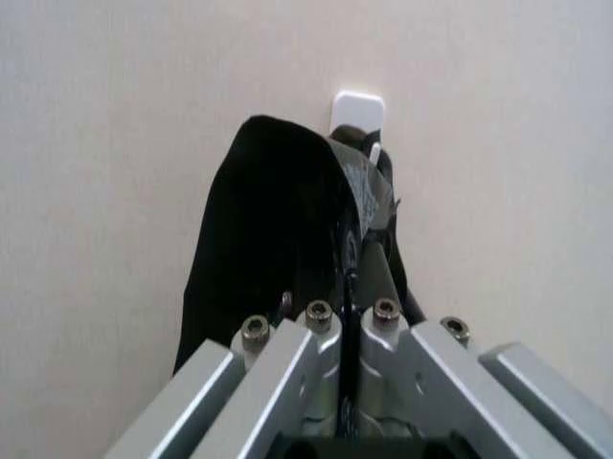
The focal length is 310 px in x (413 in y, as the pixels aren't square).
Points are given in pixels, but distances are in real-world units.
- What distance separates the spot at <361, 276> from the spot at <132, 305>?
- 8.3 inches
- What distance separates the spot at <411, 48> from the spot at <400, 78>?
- 0.8 inches
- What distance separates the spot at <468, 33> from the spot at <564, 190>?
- 8.7 inches
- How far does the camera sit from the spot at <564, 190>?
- 15.1 inches
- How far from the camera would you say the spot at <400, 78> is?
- 10.7 inches
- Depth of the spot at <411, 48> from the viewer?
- 10.5 inches
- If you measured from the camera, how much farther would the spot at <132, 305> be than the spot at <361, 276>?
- 5.4 inches
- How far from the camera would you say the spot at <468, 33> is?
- 11.2 inches
